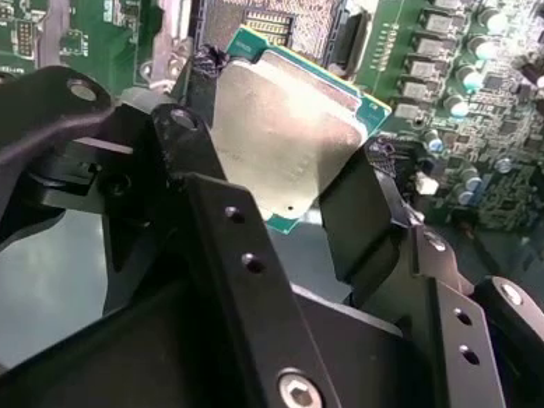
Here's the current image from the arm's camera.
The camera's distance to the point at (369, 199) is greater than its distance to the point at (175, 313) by 64 mm.
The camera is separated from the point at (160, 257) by 93 mm.
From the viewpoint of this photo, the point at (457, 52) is 239 mm away.
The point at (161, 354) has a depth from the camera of 69 mm.
